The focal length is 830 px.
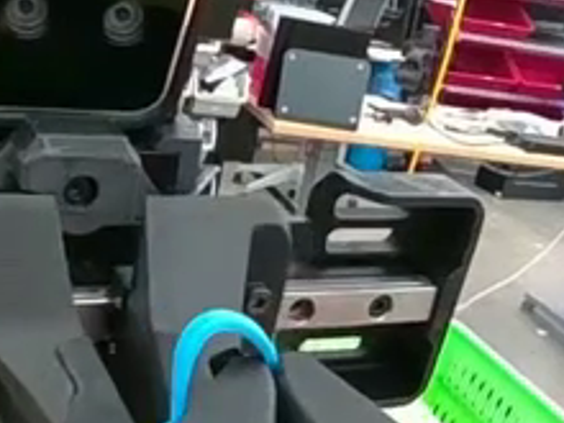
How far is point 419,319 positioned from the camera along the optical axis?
0.657ft

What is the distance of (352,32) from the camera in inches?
87.44

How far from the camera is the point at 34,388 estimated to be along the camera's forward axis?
118 millimetres

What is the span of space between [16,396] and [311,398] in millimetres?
54

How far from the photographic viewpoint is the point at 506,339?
9.882 feet

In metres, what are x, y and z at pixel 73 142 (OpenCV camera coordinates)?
(-0.041, -0.014, 0.160)

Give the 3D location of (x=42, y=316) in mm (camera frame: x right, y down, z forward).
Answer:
(-39, 17, 128)

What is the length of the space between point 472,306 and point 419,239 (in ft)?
10.356

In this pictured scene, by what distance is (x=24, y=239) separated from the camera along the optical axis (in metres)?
0.132

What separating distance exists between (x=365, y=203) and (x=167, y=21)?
62 mm

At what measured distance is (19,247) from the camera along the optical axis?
0.131 m

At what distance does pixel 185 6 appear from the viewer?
0.164 m

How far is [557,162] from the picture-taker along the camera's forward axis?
2.449m

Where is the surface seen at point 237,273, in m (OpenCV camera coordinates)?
(-0.008, 0.011, 0.148)

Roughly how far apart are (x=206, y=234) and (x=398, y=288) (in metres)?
0.060

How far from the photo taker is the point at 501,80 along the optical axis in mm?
4237

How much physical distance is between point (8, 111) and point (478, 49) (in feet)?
13.938
